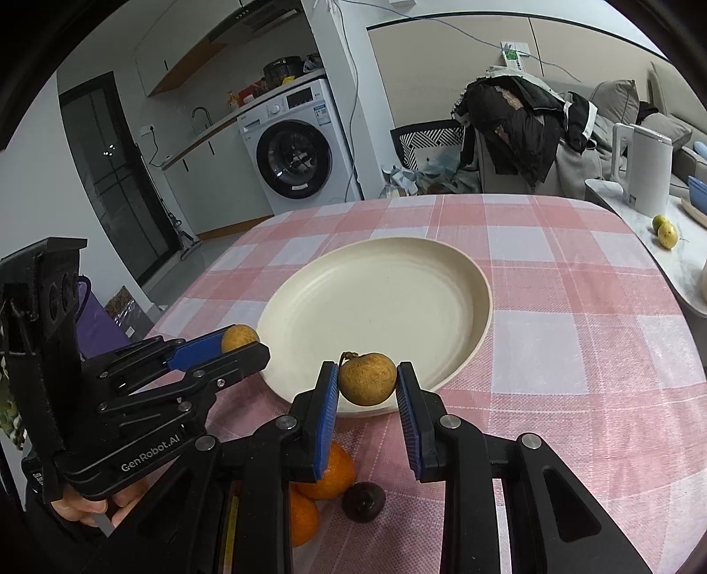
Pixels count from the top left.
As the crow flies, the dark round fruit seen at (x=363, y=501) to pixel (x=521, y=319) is 0.172 m.
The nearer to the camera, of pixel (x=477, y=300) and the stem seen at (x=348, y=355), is the stem seen at (x=348, y=355).
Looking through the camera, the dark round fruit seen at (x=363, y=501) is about 0.110 m away.
